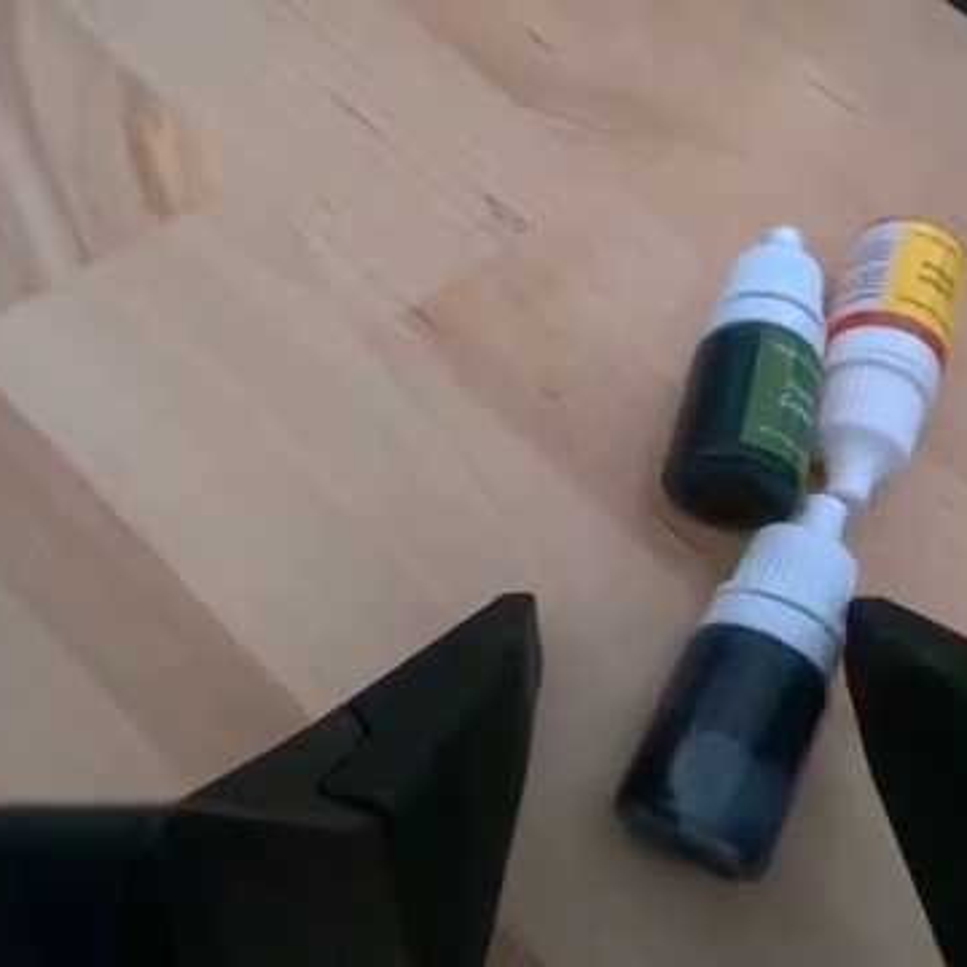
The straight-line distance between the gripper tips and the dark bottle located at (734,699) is 0.011 m.
